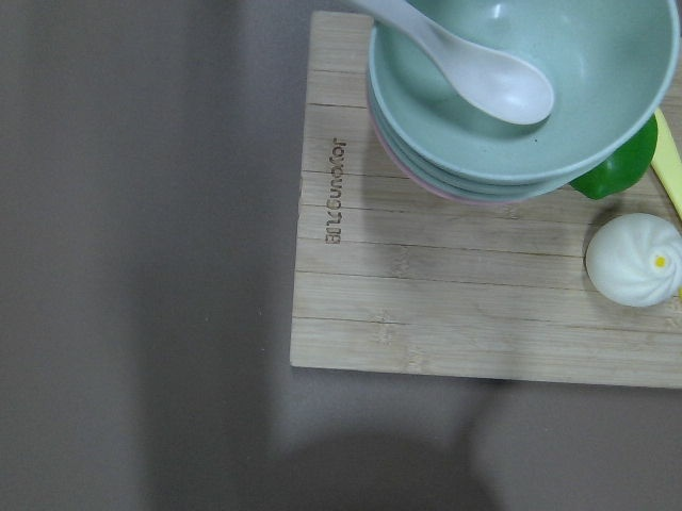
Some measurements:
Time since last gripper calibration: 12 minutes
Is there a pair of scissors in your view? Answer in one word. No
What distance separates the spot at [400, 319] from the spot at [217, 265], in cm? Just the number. 13.1
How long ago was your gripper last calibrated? My gripper was last calibrated 12 minutes ago.
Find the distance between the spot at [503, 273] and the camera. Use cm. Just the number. 33.6
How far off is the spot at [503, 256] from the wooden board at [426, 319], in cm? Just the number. 6.8
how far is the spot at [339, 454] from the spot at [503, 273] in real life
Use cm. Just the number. 17.0
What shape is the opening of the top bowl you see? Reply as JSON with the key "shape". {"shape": "round"}
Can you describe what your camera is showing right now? A wooden board on a grey surface holds a stack of bowls with a white spoon in the top one, next to a white bun-shaped item, a shiny green object and part of a yellow one.
